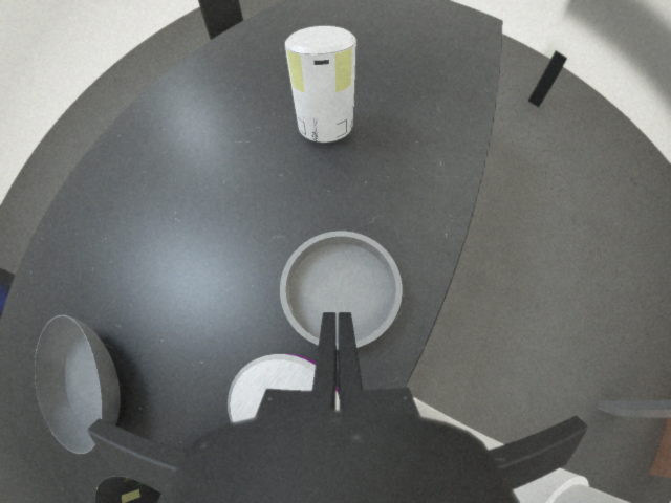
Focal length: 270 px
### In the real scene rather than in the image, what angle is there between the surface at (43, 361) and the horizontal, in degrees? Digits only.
80

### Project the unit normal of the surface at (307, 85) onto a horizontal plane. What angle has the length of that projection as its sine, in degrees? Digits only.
90

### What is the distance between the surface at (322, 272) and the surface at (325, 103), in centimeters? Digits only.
16

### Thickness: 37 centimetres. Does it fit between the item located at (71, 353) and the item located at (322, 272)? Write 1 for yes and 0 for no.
0

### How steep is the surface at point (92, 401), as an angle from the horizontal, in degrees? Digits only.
0

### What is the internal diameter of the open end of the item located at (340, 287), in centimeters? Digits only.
9

